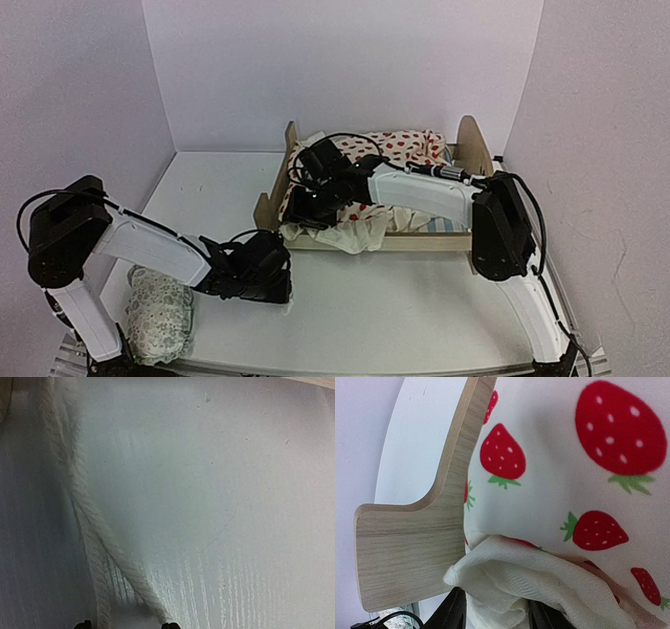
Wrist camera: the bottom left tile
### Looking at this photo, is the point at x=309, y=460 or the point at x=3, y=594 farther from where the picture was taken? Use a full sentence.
Of the point at x=309, y=460 and the point at x=3, y=594, the one with the larger depth is the point at x=309, y=460.

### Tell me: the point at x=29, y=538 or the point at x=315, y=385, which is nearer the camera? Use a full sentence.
Between the point at x=29, y=538 and the point at x=315, y=385, the one more in the foreground is the point at x=29, y=538.

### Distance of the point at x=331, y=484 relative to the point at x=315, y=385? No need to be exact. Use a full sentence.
The point at x=315, y=385 and the point at x=331, y=484 sit about 0.07 m from each other.

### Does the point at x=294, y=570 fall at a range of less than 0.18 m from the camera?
yes

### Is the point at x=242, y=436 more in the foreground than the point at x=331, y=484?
yes

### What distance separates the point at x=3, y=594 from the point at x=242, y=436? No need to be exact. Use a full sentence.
The 3D distance between the point at x=3, y=594 and the point at x=242, y=436 comes to 0.13 m.

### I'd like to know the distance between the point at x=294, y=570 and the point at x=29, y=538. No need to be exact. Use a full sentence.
A straight line from the point at x=294, y=570 to the point at x=29, y=538 would be 0.13 m long.

